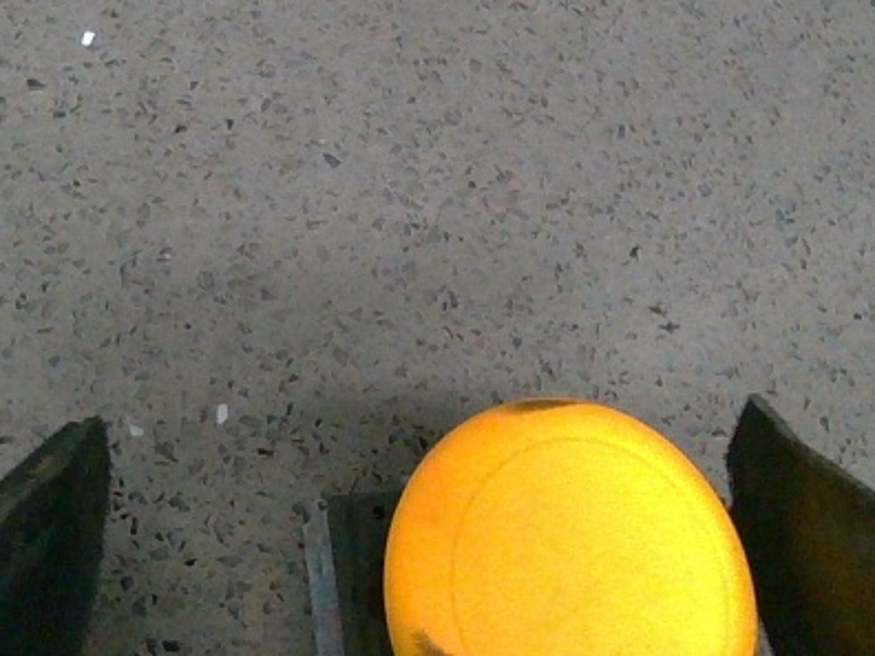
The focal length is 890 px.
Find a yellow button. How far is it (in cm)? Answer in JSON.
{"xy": [571, 590], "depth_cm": 8.1}
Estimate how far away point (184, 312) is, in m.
0.168
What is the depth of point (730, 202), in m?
0.207
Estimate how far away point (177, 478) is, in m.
0.154
